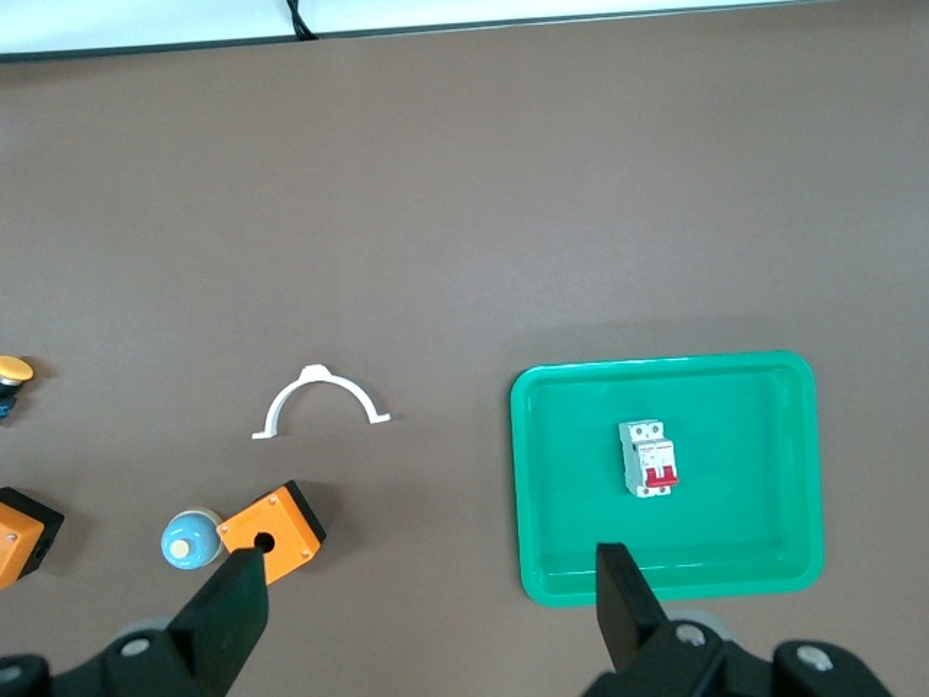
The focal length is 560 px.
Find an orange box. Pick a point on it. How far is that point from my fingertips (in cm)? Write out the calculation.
Where the fingertips would meet: pixel (431, 555), depth ~ 16.4 cm
Orange box: pixel (279, 523), depth ~ 56.6 cm
Forward = object depth - fingertip depth = 56.6 - 16.4 = 40.2 cm
Right of the fingertips ~ -18.0 cm
Down from the fingertips ~ 11.5 cm
Straight-line distance = sqrt(forward**2 + right**2 + down**2) = sqrt(40.2**2 + (-18.0)**2 + 11.5**2) = 45.5 cm
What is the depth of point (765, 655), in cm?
63.2
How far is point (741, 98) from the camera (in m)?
0.63
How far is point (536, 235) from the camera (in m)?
0.63
